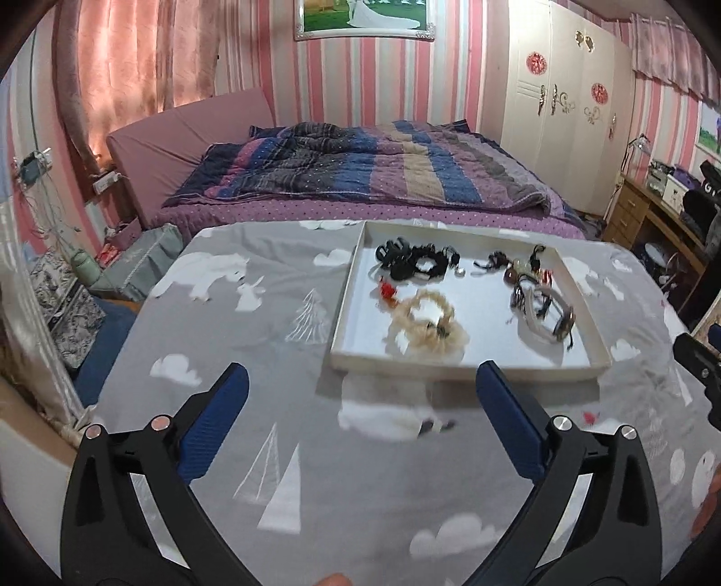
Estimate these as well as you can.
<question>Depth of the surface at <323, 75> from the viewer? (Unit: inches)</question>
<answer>84.8 inches</answer>
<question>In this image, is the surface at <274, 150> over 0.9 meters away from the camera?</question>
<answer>Yes</answer>
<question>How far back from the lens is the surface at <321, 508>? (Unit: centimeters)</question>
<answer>17.0 centimeters</answer>
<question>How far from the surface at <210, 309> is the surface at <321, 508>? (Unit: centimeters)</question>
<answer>27.1 centimeters</answer>
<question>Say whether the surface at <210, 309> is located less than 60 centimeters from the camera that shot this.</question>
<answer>Yes</answer>
